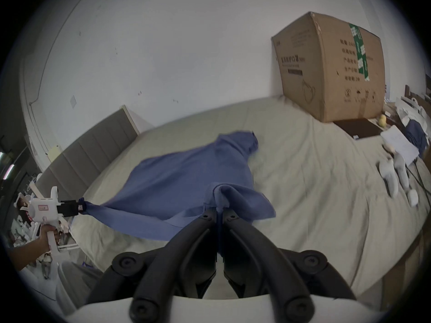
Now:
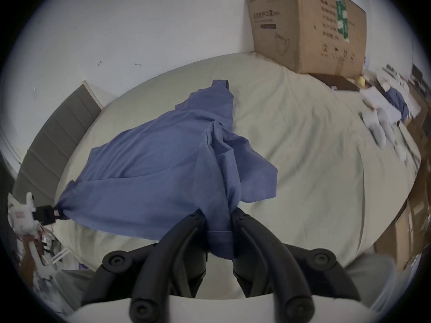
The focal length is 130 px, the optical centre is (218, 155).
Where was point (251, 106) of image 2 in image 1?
[277, 165]
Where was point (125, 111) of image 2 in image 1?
[161, 146]
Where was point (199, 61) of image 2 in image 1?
[231, 103]
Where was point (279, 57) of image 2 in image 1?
[306, 105]
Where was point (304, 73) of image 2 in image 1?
[329, 121]
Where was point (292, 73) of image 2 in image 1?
[317, 124]
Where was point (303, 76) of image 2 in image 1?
[328, 126]
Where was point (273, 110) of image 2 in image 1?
[295, 170]
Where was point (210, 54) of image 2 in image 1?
[242, 97]
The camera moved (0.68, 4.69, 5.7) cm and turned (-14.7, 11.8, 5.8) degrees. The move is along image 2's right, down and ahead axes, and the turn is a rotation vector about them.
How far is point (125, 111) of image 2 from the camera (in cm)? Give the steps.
Match in image 1: (161, 146)
Lens distortion: too large to triangulate
Estimated depth ≈ 53.1 cm
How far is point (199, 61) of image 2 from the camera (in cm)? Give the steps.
Match in image 1: (231, 103)
Lens distortion: too large to triangulate
Estimated depth ≈ 80.3 cm
